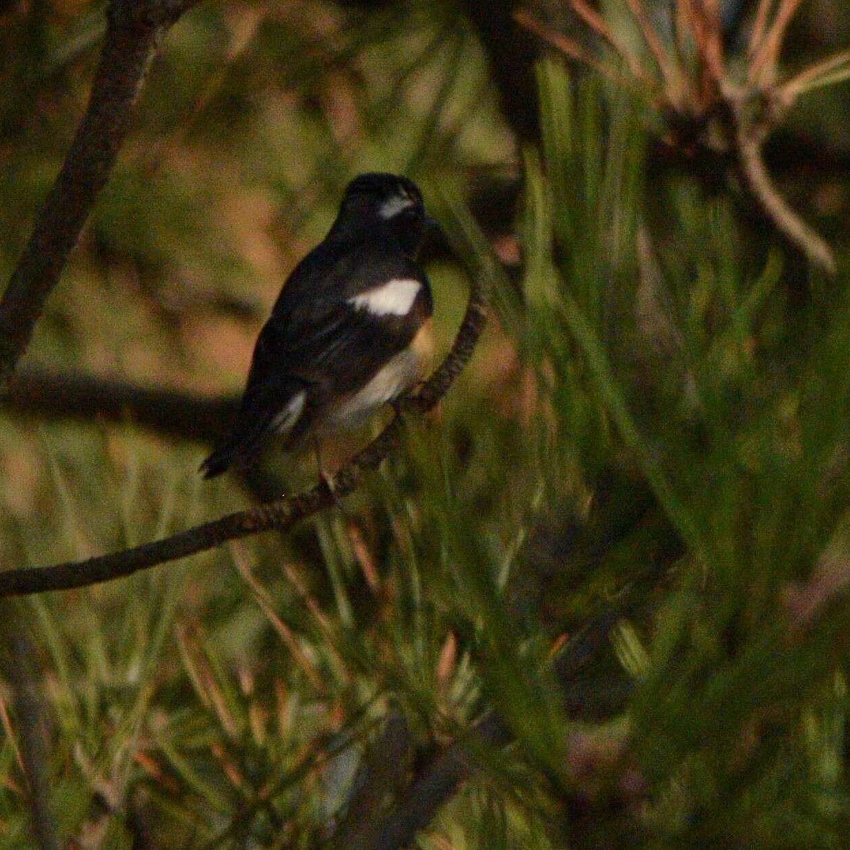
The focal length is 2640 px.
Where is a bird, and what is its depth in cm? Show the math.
Position in the image: (339, 329)
Opposite edges: (248, 467), (418, 189)
Span in the image = √((418 - 248)² + (467 - 189)²) = 326 px
True span ≈ 12.1 cm
Distance = focal length · true span / span in the image = 2640 · 12.1 / 326 = 98.0 cm
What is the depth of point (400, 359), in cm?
96.9
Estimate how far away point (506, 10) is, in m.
0.967
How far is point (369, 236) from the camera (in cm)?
108.2
